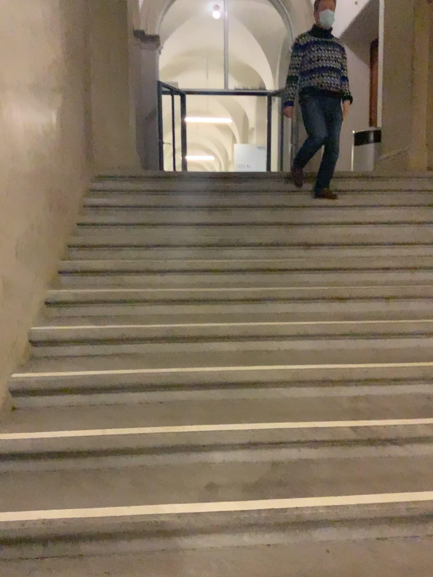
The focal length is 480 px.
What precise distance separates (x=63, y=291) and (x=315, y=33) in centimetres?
298

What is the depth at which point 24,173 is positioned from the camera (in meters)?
2.45

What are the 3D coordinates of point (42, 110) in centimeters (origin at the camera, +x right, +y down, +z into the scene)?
(-101, -100, 280)

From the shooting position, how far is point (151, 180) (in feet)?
15.2

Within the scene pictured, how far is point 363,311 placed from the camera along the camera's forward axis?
9.19 ft

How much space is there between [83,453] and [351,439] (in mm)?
1126

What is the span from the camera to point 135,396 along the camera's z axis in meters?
2.24

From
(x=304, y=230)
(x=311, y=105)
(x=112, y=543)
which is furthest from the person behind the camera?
(x=311, y=105)

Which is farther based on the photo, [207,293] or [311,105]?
[311,105]

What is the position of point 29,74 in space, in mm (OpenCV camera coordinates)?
(-987, -1102, 2539)

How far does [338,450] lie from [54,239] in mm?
2083

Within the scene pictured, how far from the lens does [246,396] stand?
7.41ft

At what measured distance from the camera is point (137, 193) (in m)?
4.26

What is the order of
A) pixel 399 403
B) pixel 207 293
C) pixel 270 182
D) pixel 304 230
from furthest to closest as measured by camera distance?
pixel 270 182
pixel 304 230
pixel 207 293
pixel 399 403

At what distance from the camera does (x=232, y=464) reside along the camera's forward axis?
1979mm

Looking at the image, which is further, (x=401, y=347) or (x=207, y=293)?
(x=207, y=293)

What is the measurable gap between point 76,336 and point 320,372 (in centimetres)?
129

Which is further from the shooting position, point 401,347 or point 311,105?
point 311,105

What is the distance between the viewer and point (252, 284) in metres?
3.05

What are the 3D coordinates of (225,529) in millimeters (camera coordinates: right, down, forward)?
(35, 871, 1684)

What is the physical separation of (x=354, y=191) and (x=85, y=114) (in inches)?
98.6

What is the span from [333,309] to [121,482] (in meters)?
1.56

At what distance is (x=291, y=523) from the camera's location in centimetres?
171
